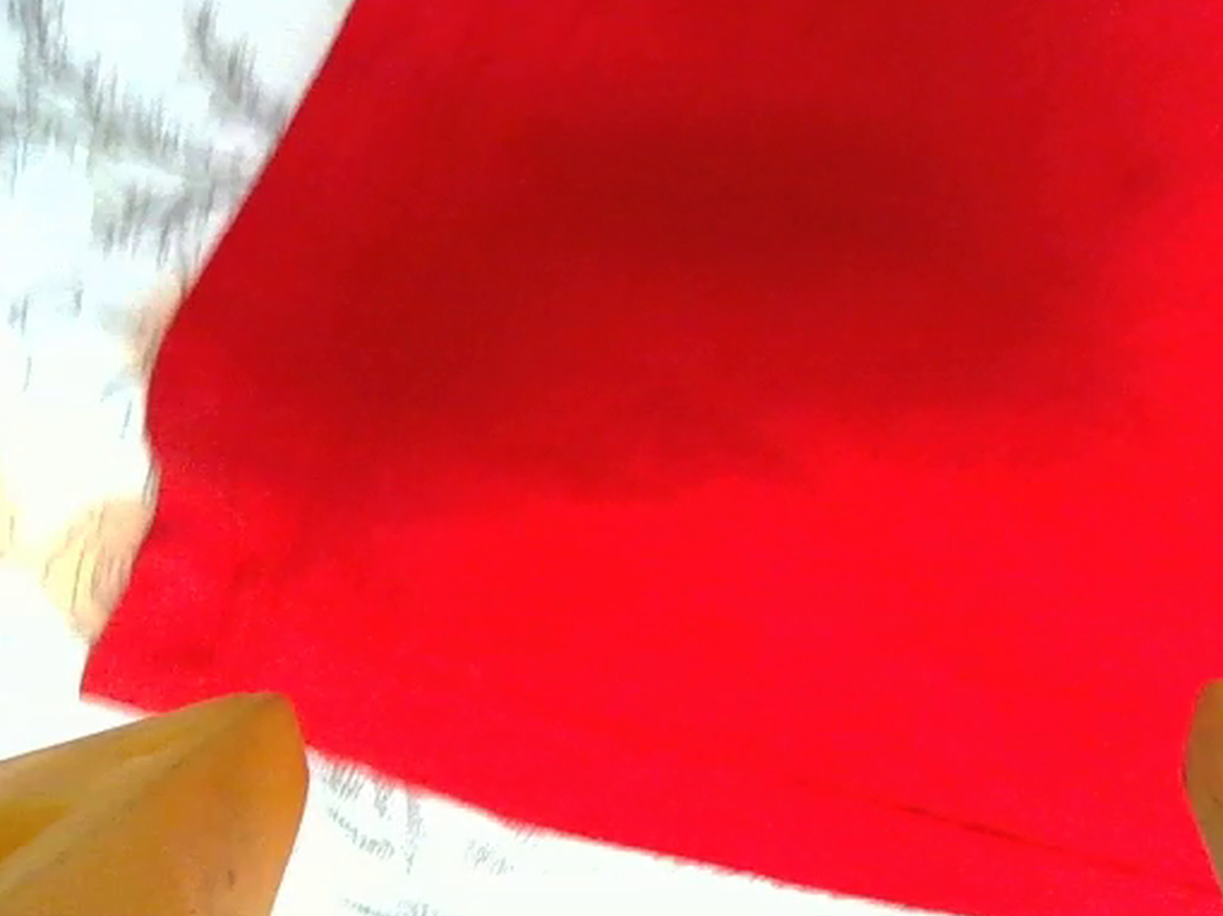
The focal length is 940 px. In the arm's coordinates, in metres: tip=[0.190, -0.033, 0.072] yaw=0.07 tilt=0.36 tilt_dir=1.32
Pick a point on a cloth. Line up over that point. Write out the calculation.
Cloth: at (830, 315)
Going straight down, the gripper lands at: (697, 557)
Gap right in the picture ≈ 0.023 m
Gap up in the picture ≈ 0.039 m
Picture right, in the arm's axes = (cos(yaw), sin(yaw)) = (cos(0.07), sin(0.07)) = (0.998, 0.070)
Picture up, in the arm's axes = (-sin(yaw), cos(yaw)) = (-0.070, 0.998)
Move = gap right × picture right + gap up × picture up = 0.023 × (0.998, 0.070) + 0.039 × (-0.070, 0.998) = (0.020, 0.041) m
Target = tip + move = (0.190, -0.033) + (0.020, 0.041) = (0.210, 0.008) m
Distance to move = √(0.020² + 0.041²) = 0.046 m
Lined up before moving (within 0.02 m)? 0.046 ≥ 0.02, so no
